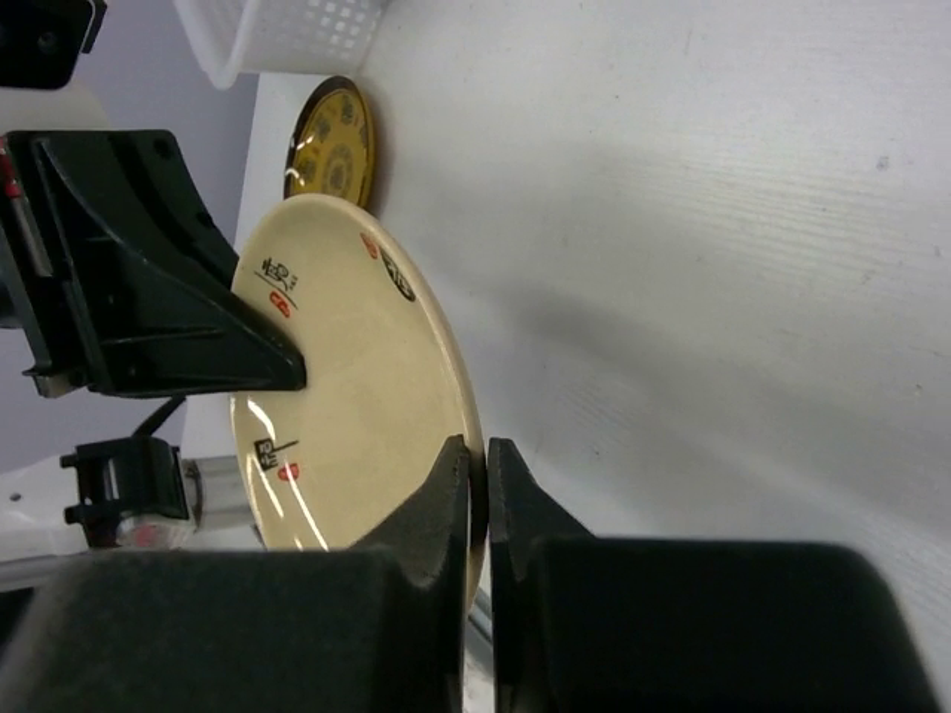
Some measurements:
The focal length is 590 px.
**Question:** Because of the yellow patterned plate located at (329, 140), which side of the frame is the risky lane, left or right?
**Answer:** left

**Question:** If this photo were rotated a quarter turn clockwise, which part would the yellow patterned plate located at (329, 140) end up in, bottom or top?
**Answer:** top

